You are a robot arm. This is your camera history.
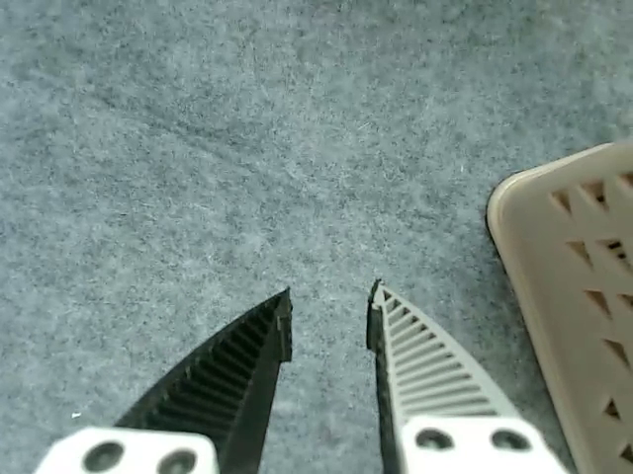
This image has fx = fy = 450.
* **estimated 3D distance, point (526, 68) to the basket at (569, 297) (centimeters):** 9.7
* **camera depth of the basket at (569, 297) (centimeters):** 14.5
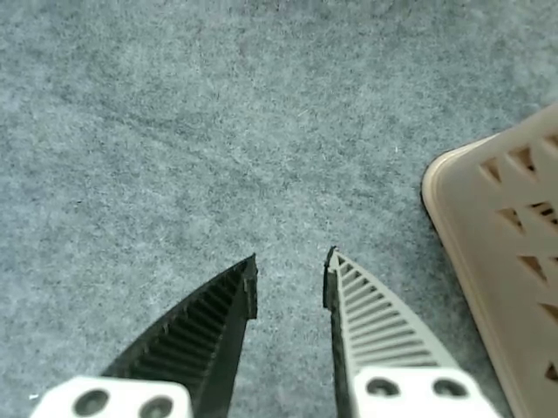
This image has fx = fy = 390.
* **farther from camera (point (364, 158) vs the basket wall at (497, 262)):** point (364, 158)
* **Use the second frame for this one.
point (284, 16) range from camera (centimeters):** 17.8
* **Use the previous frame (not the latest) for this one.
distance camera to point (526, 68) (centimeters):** 18.5
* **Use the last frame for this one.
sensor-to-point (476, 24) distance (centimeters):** 17.8
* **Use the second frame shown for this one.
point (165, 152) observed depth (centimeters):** 17.1
